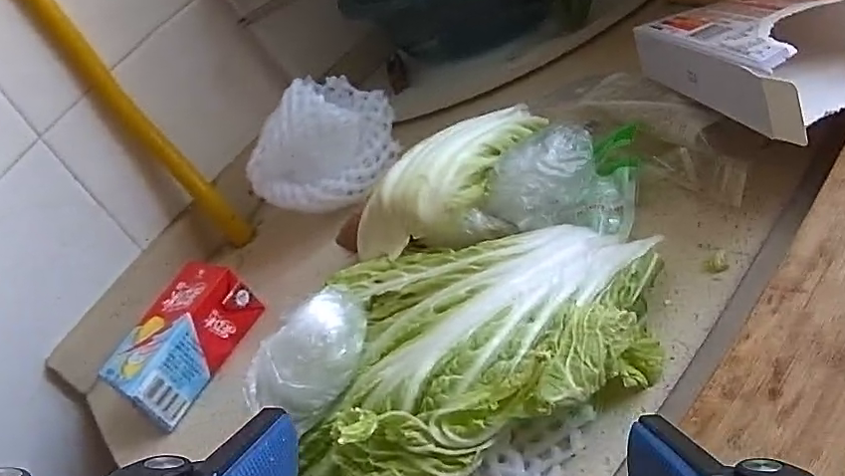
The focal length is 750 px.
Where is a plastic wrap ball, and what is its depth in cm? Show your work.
Pixel: (314, 346)
Edges: (274, 332), (350, 383)
Apparent size = √((350 - 274)² + (383 - 332)²) = 92 px
Real size ≈ 4.0 cm
Distance from the camera = focal length · real size / apparent size = 750 · 4.0 / 92 = 32.6 cm
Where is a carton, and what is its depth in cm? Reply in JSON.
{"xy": [184, 346], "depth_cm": 43.8}
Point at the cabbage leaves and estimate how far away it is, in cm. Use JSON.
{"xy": [488, 370], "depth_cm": 29.0}
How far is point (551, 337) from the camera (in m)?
0.280
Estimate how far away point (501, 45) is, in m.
0.546
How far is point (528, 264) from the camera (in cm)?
32.8
